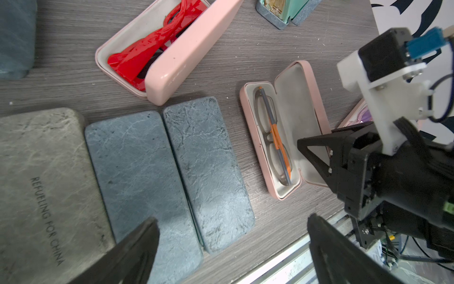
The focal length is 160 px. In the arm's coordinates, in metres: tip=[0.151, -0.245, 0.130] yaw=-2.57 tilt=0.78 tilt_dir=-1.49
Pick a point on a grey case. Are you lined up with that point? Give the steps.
Grey case: at (220, 202)
Where the gripper would land if it went straight down: (198, 203)
Offset right in the picture ≈ 0.024 m
Offset up in the picture ≈ -0.001 m
Picture right, in the arm's axes = (cos(yaw), sin(yaw)) = (cos(-2.57), sin(-2.57)) = (-0.841, -0.541)
Picture up, in the arm's axes = (-sin(yaw), cos(yaw)) = (0.541, -0.841)
Move = offset right * picture right + offset up * picture up = 0.024 * (-0.841, -0.541) + (-0.001) * (0.541, -0.841) = (-0.021, -0.012) m
New position = tip + move = (0.151, -0.245) + (-0.021, -0.012) = (0.130, -0.257) m
Distance to move = sqrt((-0.021)^2 + (-0.012)^2) = 0.024 m
Lined up (within 0.02 m)? 0.024 >= 0.02, so no
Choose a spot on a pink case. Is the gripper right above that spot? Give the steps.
Pink case: at (294, 94)
Where the gripper would land if it went straight down: (198, 203)
Offset right in the picture ≈ 0.122 m
Offset up in the picture ≈ 0.128 m
Picture right, in the arm's axes = (cos(yaw), sin(yaw)) = (cos(-2.57), sin(-2.57)) = (-0.841, -0.541)
Picture up, in the arm's axes = (-sin(yaw), cos(yaw)) = (0.541, -0.841)
Move = offset right * picture right + offset up * picture up = 0.122 * (-0.841, -0.541) + 0.128 * (0.541, -0.841) = (-0.033, -0.174) m
New position = tip + move = (0.151, -0.245) + (-0.033, -0.174) = (0.118, -0.419) m
Distance to move = sqrt((-0.033)^2 + (-0.174)^2) = 0.177 m
Lined up (within 0.02 m)? 0.177 >= 0.02, so no
